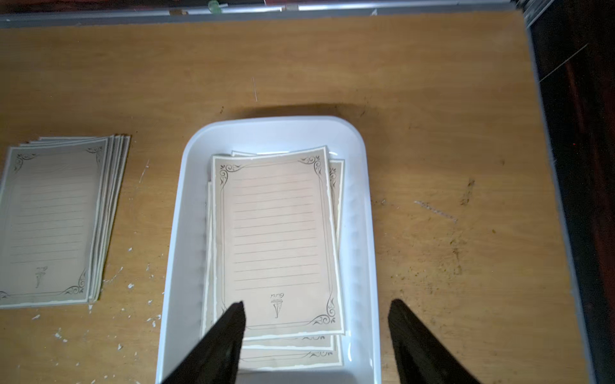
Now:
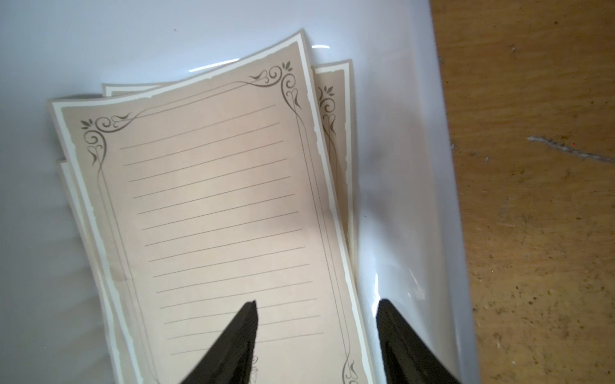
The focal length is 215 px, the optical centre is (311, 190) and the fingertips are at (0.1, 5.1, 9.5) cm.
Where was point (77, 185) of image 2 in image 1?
[212, 193]
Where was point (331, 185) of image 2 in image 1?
[331, 210]
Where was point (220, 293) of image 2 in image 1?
[268, 257]
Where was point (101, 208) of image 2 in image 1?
[218, 205]
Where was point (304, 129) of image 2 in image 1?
[322, 184]
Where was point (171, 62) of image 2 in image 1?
[265, 146]
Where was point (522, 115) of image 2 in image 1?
[412, 191]
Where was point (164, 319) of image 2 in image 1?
[235, 269]
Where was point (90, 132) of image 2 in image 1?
[222, 170]
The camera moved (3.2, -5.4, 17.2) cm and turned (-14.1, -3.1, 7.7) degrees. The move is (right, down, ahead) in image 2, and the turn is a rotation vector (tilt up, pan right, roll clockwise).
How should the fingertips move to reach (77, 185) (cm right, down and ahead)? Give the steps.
Match in image 1: (212, 193)
Lens distortion: small
With the camera's turn undone = (212, 193) rotated by (14.1, 3.1, -7.7) degrees = (222, 153)
Disparity in x = 222 - 77 = 145 px
Pixels from centre = 222 - 311 = -89 px
Depth = (focal length * move right - pixels from centre * move ahead) / disparity = (215 * 3.2 - (-89) * 17.2) / 145 = (688 - (-1530.8)) / 145 = 2218.8 / 145 = 15.3 cm
Right of the camera = (x - centre x) * depth / focal length = (77 - 311) * 15.3 / 215 = -16.7 cm
Down from the camera = (y - centre y) * depth / focal length = (185 - 190) * 15.3 / 215 = -0.4 cm
Offset = (right, down, depth) - fingertips = (-16.7, -0.4, 15.3) - (0.1, 5.1, 9.5) = (-16.8, -5.5, 5.8) cm
Would the fingertips close on that exact spot? no
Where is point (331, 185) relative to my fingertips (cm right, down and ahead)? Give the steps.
Match in image 1: (331, 210)
Lens distortion: small, but non-square pixels can throw off triangulation
Depth: about 14.6 cm
Right of the camera = (x - centre x) * depth / focal length = (331 - 311) * 14.6 / 215 = 1.4 cm
Down from the camera = (y - centre y) * depth / focal length = (185 - 190) * 14.6 / 215 = -0.3 cm
Offset = (right, down, depth) - fingertips = (1.4, -0.3, 14.6) - (0.1, 5.1, 9.5) = (1.3, -5.4, 5.1) cm
Would the fingertips close on that exact spot? no
